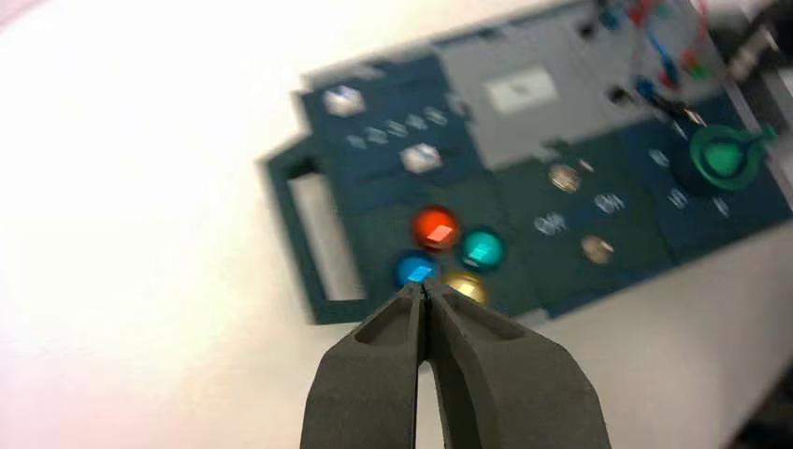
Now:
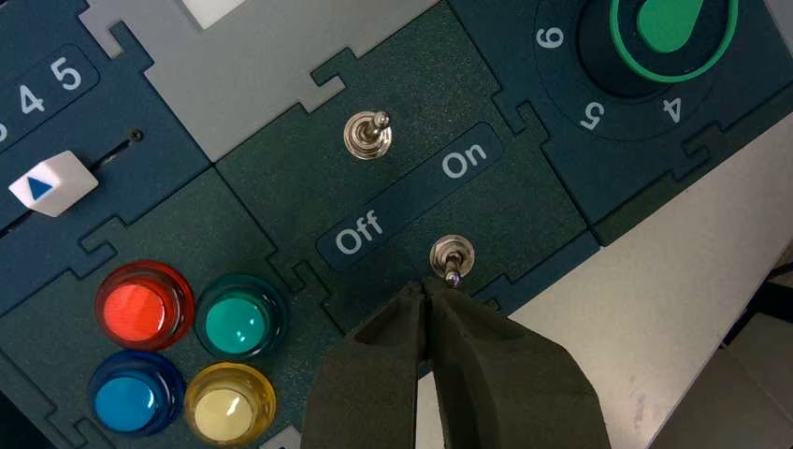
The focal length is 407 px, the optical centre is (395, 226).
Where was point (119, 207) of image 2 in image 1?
[438, 179]
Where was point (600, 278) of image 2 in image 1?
[662, 331]
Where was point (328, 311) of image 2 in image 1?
[525, 259]
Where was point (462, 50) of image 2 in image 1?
[616, 153]
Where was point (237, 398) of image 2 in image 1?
[473, 286]
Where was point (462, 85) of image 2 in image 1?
[614, 168]
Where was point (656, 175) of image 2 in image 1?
[710, 238]
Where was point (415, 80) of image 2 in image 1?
[592, 161]
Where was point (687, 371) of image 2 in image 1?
[724, 427]
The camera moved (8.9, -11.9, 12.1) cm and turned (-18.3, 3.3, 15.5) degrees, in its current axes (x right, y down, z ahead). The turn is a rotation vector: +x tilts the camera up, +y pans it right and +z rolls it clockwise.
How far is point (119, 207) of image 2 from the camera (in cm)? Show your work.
Match in image 1: (438, 179)
Lens distortion: small
With the camera's turn undone = (438, 179) rotated by (18.3, -3.3, -15.5) degrees = (383, 31)
Disparity in x = 383 - 119 = 264 px
Pixels from centre = 383 - 395 = -12 px
Depth = (focal length * move right - pixels from centre * move ahead) / disparity = (407 * 8.9 - (-12) * 12.1) / 264 = (3622.3 - (-145.2)) / 264 = 3767.5 / 264 = 14.3 cm
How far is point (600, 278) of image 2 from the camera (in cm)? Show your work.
Match in image 1: (662, 331)
Lens distortion: small
With the camera's turn undone = (662, 331) rotated by (18.3, -3.3, -15.5) degrees = (629, 130)
Disparity in y = 130 - 278 = -148 px
Pixels from centre = 130 - 226 = -96 px
Depth = (focal length * move down - pixels from centre * move ahead) / disparity = (407 * (-11.9) - (-96) * 12.1) / (-148) = (-4843.3 - (-1161.6)) / (-148) = -3681.7 / (-148) = 24.9 cm
